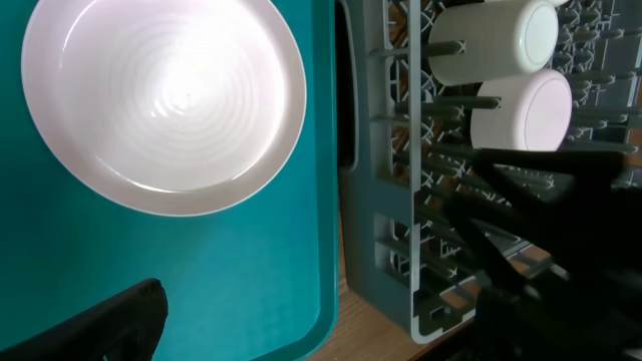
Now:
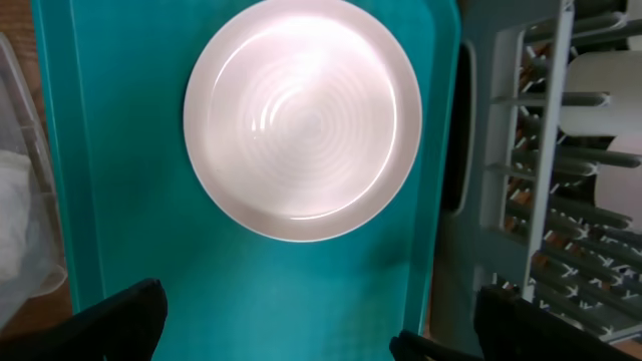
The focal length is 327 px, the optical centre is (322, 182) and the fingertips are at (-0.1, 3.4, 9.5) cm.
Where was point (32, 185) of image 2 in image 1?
out of view
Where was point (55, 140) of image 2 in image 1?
out of view
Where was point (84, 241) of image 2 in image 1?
out of view
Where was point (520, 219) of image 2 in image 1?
[406, 165]
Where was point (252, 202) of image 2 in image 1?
[143, 184]
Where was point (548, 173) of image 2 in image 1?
[418, 119]
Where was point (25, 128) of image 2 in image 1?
out of view
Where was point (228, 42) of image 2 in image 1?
[67, 1]
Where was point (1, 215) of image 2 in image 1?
out of view
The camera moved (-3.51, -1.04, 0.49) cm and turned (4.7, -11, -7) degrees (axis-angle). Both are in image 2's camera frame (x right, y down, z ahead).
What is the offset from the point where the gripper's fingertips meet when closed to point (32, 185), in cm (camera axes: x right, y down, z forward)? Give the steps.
Same point in image 1: out of view, so can't triangulate
Estimated depth ≈ 21.8 cm
Right of the camera ≈ -19.6 cm
Down from the camera ≈ 0.2 cm
Offset = (right, down, depth) − fingertips = (-19.6, 0.2, 21.8) − (-0.1, 3.4, 9.5) = (-19.5, -3.2, 12.3) cm
If I closed now, would that point be between the fingertips? no
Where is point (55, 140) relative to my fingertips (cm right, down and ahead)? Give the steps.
Same point in image 1: out of view, so can't triangulate
Estimated depth ≈ 21.1 cm
Right of the camera ≈ -17.5 cm
Down from the camera ≈ -2.7 cm
Offset = (right, down, depth) − fingertips = (-17.5, -2.7, 21.1) − (-0.1, 3.4, 9.5) = (-17.4, -6.1, 11.6) cm
If I closed now, would that point be between the fingertips? no
